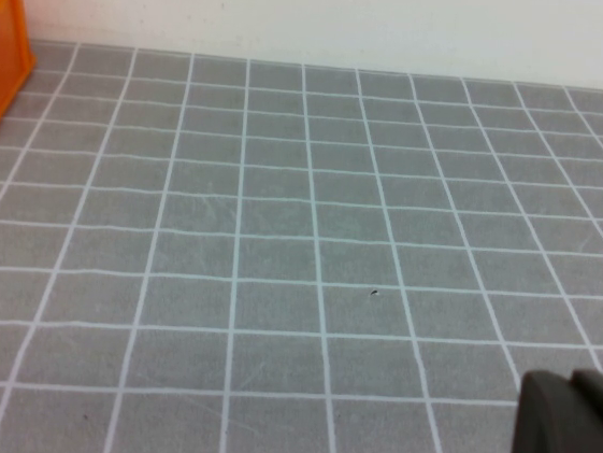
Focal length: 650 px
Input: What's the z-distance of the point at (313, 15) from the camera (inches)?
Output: Estimated at 21.6 inches.
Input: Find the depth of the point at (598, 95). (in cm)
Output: It's about 58.7 centimetres away.
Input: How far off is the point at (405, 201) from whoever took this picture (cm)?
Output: It's roughly 43.3 centimetres from the lens.
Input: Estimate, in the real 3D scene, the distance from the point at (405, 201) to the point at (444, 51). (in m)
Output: They're about 0.199 metres apart.
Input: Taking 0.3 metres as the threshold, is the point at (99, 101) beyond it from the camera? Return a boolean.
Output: True
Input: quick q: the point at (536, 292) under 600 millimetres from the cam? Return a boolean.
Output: True
